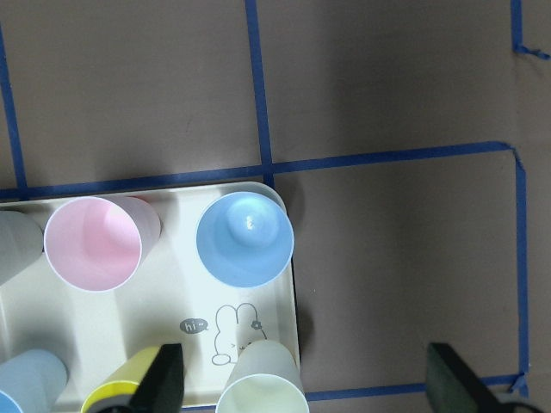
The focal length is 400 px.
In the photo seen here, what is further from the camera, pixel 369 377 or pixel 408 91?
pixel 369 377

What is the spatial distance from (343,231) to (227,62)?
195mm

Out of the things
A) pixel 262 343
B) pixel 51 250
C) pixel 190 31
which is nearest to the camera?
pixel 51 250

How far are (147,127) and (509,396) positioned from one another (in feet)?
1.491

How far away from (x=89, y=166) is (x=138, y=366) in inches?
7.60

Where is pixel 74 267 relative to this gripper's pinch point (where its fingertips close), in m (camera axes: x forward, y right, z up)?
(0.168, -0.180, 0.009)

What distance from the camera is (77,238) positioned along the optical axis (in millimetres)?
344

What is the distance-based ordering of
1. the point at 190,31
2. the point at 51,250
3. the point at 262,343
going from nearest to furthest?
the point at 51,250
the point at 190,31
the point at 262,343

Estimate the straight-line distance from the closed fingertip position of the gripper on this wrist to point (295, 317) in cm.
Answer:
24.4

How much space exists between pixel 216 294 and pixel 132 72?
22.9cm

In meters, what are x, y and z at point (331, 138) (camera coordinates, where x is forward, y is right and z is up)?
(0.380, 0.051, 0.066)

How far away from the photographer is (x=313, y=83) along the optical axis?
0.373m

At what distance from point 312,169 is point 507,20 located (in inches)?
8.77

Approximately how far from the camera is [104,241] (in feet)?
1.231

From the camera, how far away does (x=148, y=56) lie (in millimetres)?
372

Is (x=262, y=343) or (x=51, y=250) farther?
(x=262, y=343)

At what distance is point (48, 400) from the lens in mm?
370

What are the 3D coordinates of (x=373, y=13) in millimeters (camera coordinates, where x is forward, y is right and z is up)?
(364, 87, 178)

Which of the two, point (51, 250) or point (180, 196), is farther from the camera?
point (180, 196)

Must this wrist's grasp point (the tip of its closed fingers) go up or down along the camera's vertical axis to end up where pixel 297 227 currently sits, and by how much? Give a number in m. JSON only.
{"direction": "up", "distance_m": 0.038}

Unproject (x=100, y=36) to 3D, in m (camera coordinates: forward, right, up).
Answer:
(0.370, -0.165, 0.160)

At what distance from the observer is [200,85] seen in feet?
1.230

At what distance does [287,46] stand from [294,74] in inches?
0.99

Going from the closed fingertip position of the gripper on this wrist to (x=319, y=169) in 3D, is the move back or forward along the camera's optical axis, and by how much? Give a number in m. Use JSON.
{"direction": "forward", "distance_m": 0.224}

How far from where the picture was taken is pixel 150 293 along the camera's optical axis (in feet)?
1.318

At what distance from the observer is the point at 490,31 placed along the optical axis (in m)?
0.364

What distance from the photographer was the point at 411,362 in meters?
0.408
